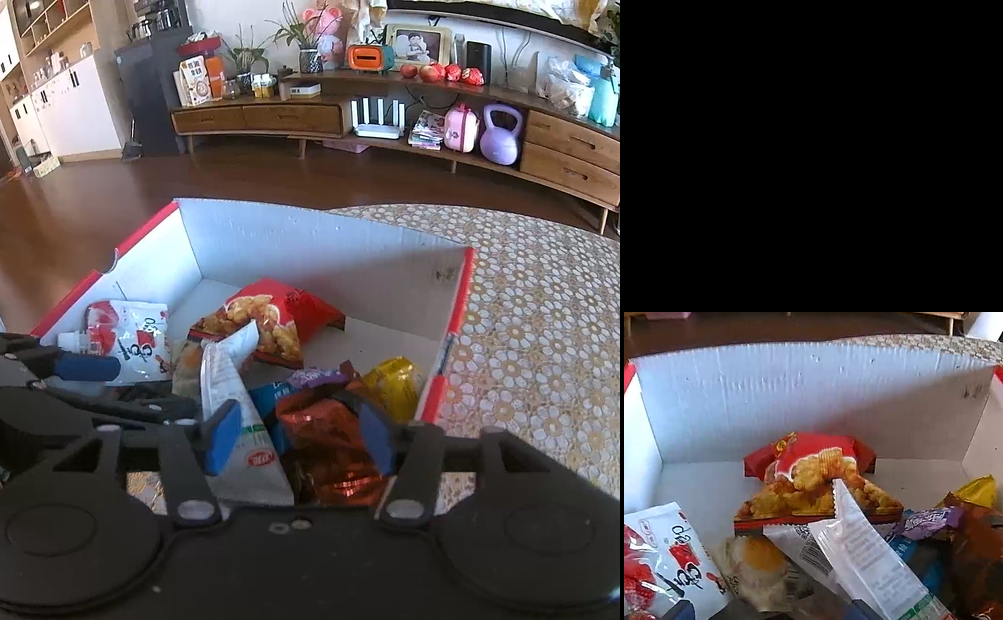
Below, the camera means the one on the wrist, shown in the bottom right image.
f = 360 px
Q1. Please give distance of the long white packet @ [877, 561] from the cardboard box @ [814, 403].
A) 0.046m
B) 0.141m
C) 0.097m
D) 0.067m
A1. B)

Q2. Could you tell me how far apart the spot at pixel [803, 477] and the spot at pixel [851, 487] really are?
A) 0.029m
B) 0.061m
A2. A)

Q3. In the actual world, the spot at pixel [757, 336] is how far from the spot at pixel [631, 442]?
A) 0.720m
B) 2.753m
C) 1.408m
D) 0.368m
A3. C)

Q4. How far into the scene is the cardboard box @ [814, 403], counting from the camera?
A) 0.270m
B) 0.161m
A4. A)

